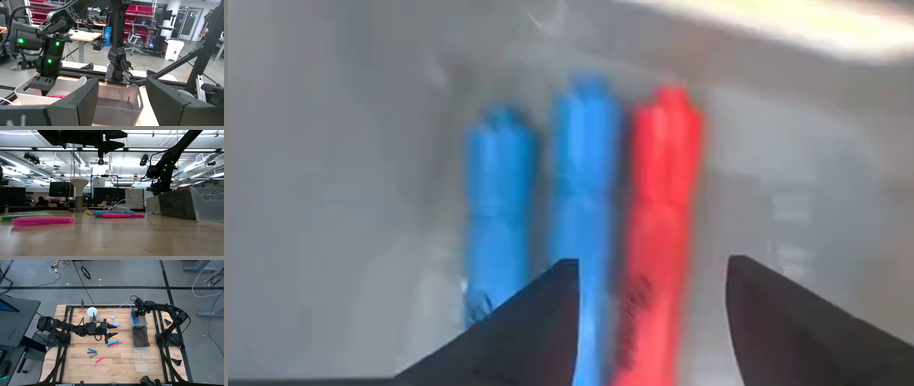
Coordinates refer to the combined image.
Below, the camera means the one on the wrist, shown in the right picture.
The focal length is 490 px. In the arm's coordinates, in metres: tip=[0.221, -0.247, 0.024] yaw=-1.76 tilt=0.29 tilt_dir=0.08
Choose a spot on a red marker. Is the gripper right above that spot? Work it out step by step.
Red marker: at (657, 204)
Going straight down, the gripper lands at: (656, 262)
Gap right in the image ≈ 0.000 m
Gap up in the image ≈ 0.014 m
Image right, in the arm's axes = (cos(yaw), sin(yaw)) = (cos(-1.76), sin(-1.76)) = (-0.188, -0.982)
Image up, in the arm's axes = (-sin(yaw), cos(yaw)) = (0.982, -0.188)
Move = gap right · image right + gap up · image up = 0.000 · (-0.188, -0.982) + 0.014 · (0.982, -0.188) = (0.014, -0.003) m
New position = tip + move = (0.221, -0.247) + (0.014, -0.003) = (0.235, -0.250) m
Length of the move = √(0.014² + (-0.003)²) = 0.014 m
Lined up (within 0.02 m)? 0.014 < 0.02, so yes
